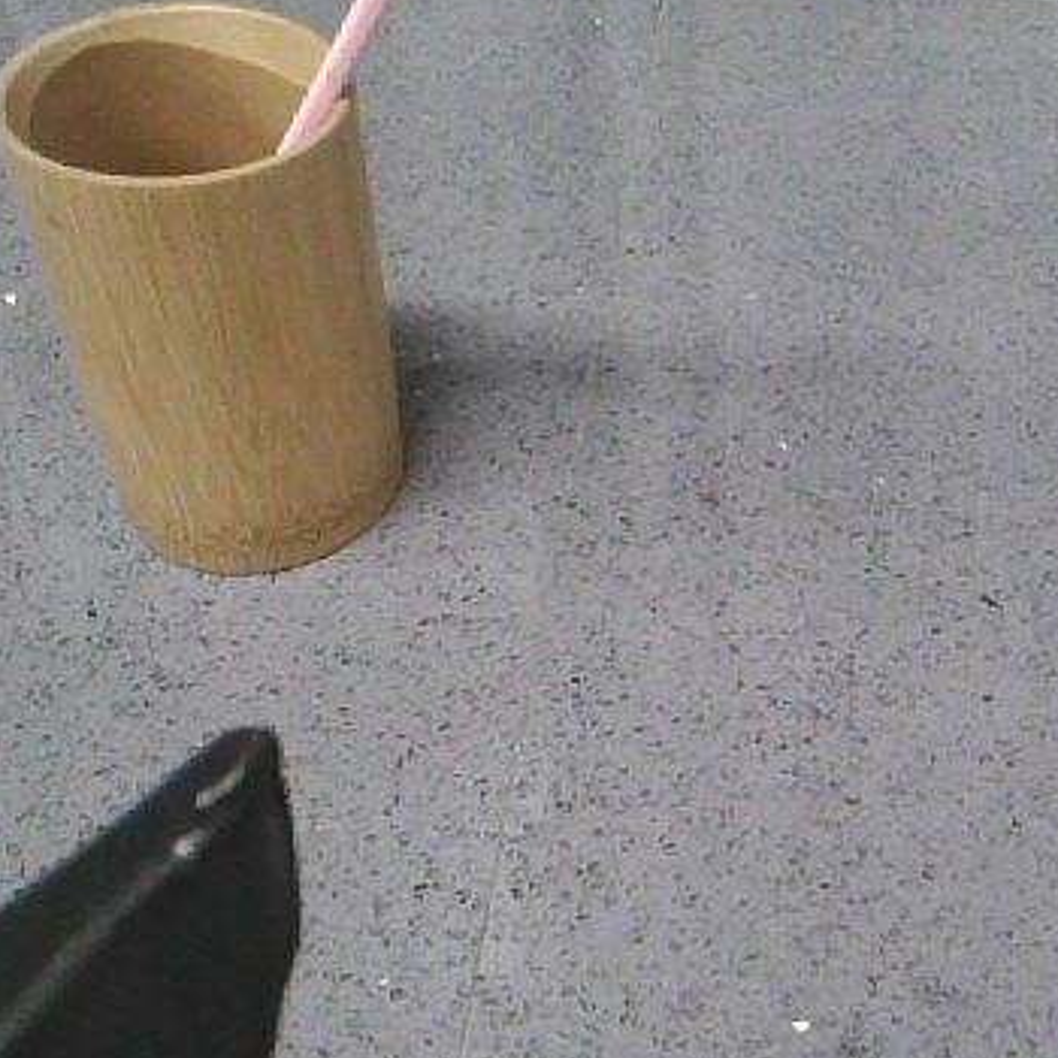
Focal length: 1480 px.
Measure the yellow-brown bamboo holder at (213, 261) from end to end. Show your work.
True size: about 14.7 cm
Edges: (138, 8), (320, 553)
Apparent size = sqrt((320 - 138)^2 + (553 - 8)^2) = 575 px
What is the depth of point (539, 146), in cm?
56.8
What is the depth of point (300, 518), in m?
0.397
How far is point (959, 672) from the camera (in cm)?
39.7
